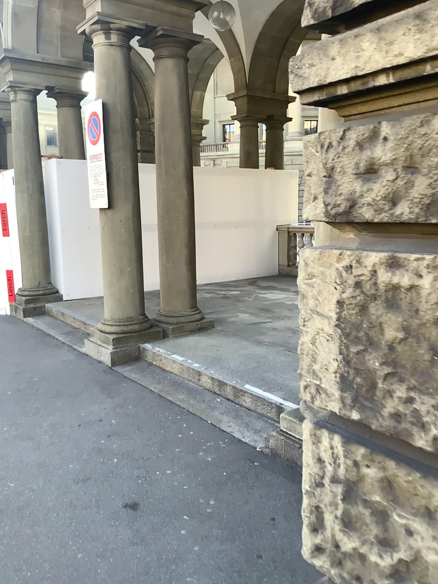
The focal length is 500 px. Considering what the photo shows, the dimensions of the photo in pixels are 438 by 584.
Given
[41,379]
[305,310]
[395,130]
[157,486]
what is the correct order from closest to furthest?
[395,130] < [305,310] < [157,486] < [41,379]

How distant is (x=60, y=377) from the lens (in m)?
4.69

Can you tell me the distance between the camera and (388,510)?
1.29 metres

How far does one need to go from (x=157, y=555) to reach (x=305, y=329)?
1420mm

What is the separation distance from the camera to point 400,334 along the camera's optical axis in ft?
3.93

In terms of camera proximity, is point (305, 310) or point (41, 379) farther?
point (41, 379)

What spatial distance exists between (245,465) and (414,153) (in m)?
2.33

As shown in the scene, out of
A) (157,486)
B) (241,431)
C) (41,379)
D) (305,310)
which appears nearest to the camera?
(305,310)

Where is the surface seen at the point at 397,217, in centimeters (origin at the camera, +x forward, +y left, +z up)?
(116, -41, 17)

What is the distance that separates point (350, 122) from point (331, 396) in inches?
28.6

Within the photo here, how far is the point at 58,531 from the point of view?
2.42 m

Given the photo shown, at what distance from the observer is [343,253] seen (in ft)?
4.31

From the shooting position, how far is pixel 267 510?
8.36ft

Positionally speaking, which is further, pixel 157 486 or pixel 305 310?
pixel 157 486

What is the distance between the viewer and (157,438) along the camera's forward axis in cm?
338

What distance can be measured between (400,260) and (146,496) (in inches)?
82.0

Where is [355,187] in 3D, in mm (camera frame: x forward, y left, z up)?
(1255, -340, 262)

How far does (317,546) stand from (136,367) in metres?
3.58

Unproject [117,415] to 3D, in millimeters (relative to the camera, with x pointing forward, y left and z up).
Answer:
(3788, 757, -920)

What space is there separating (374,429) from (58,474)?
2.22 meters

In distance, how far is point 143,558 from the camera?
2.22 m

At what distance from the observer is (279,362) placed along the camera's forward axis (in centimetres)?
426
